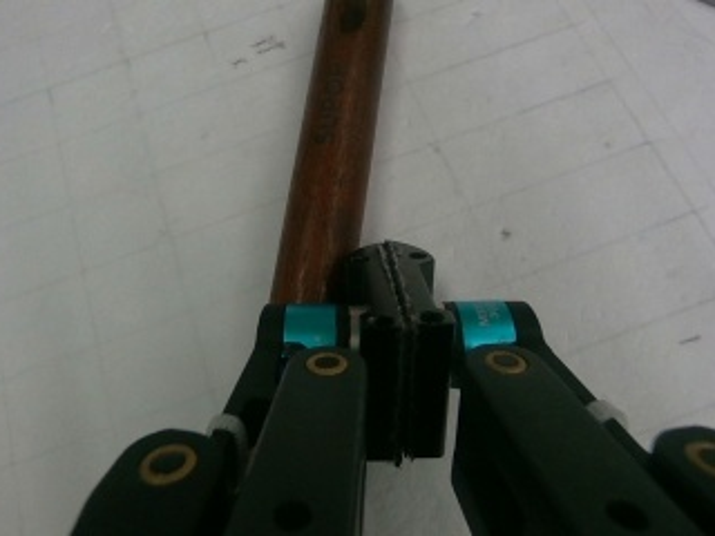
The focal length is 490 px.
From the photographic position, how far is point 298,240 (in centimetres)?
9.3

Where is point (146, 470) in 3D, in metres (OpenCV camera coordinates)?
(-0.024, 0.023, 0.053)

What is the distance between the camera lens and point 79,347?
0.368ft

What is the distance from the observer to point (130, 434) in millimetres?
106

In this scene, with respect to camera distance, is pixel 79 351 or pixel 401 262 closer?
pixel 401 262

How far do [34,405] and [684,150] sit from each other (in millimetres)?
165

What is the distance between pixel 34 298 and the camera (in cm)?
11.6

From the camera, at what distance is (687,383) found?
104 millimetres

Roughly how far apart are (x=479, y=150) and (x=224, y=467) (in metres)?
0.095

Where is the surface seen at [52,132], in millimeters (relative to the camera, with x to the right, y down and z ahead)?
(-85, -38, 130)

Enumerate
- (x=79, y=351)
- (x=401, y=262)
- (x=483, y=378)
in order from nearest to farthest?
(x=483, y=378)
(x=401, y=262)
(x=79, y=351)

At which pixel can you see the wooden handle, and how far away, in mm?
(331, 157), 94 mm

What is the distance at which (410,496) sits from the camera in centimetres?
10.0

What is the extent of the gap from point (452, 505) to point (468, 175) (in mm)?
74

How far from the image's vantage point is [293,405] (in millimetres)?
60

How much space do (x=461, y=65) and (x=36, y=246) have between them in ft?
0.394

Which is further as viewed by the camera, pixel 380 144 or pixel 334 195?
pixel 380 144

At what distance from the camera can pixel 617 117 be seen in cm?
12.2
